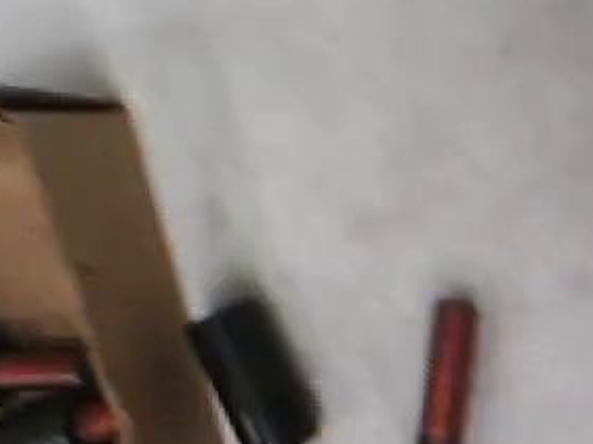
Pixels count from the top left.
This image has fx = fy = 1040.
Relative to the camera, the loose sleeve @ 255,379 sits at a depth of 223 mm.
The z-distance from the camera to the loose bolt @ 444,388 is 207 mm.
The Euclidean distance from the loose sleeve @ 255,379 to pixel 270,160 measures 48 mm.
